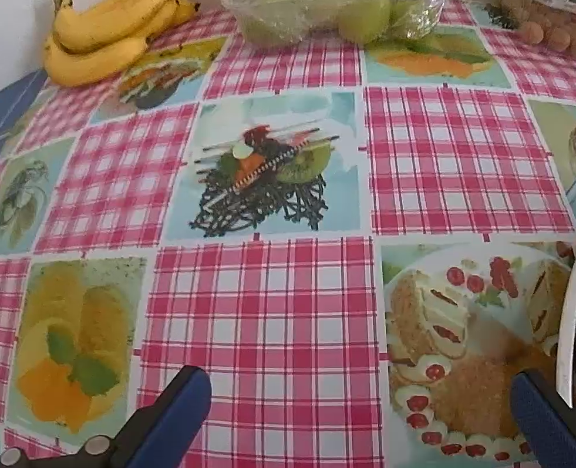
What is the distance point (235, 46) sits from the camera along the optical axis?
0.314 meters

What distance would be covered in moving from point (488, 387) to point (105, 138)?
321mm

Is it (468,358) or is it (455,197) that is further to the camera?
(455,197)

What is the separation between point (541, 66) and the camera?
0.779 feet

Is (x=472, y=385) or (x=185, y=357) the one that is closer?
(x=472, y=385)

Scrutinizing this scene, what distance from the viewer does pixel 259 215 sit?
0.667 feet

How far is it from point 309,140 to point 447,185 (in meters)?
0.091

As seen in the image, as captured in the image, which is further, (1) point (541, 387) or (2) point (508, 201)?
(2) point (508, 201)

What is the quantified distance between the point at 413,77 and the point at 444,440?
9.49 inches

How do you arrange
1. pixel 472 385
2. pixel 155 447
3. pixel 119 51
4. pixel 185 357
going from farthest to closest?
pixel 119 51 → pixel 185 357 → pixel 472 385 → pixel 155 447

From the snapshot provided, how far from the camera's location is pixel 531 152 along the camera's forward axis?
0.636 ft

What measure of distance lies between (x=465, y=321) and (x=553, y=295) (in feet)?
0.176

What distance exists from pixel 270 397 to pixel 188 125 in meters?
0.197

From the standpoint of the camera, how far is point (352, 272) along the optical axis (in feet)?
0.576

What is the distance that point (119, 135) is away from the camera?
0.270m

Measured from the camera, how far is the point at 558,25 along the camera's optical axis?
0.813ft

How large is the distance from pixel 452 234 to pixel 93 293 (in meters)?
0.213

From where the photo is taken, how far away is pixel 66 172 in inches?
10.43

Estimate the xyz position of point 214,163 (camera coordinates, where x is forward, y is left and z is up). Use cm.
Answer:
(23.1, 4.9, 4.6)

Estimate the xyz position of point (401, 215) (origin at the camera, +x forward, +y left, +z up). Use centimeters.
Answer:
(18.7, -6.1, 1.1)

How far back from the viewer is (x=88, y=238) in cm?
22.2

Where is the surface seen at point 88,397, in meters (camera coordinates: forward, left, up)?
(0.168, 0.118, -0.087)

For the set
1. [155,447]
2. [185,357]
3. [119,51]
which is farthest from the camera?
[119,51]
